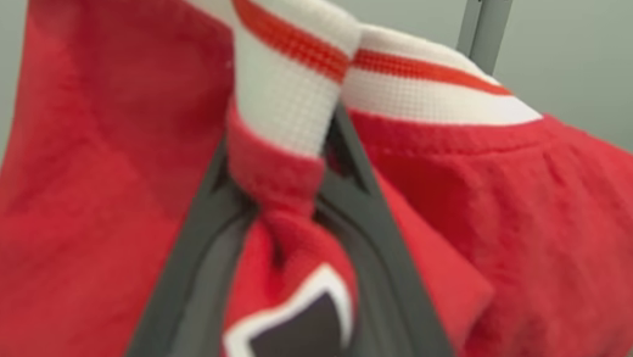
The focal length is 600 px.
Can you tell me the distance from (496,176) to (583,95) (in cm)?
95.4

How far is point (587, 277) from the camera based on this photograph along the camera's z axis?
0.13 meters

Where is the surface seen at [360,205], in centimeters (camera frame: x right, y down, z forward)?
(0.6, 0.3, 7.6)

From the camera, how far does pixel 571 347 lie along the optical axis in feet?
0.41

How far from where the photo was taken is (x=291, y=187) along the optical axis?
0.07 meters

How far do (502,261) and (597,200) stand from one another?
34 millimetres

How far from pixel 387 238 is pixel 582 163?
7.8cm

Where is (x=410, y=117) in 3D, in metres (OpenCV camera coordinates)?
(0.017, -0.011, 0.107)

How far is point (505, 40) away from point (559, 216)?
75.2 centimetres

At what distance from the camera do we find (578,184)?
0.423ft

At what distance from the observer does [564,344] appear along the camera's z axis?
0.12 metres

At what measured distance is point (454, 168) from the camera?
10.9cm

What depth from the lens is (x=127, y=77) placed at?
0.10m

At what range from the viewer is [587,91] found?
3.196ft

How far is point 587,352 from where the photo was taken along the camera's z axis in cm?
12.9

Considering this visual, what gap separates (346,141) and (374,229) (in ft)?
0.05

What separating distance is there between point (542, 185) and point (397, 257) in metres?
0.06

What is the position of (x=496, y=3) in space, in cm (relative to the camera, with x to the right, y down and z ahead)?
(23.9, -23.1, 77.7)
